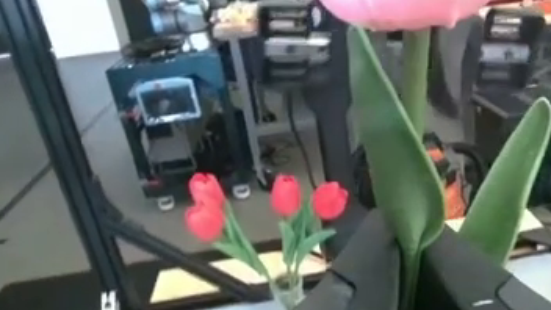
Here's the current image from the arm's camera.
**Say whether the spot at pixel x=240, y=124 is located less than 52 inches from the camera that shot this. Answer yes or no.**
no

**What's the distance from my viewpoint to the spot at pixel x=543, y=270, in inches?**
30.8 inches

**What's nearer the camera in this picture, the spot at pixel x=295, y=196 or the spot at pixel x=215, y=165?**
the spot at pixel x=295, y=196

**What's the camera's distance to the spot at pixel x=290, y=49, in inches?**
12.1 inches

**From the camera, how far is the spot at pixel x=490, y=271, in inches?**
2.8 inches

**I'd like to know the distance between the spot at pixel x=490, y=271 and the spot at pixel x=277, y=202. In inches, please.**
19.6 inches

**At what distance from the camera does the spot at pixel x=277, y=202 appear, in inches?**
22.3 inches

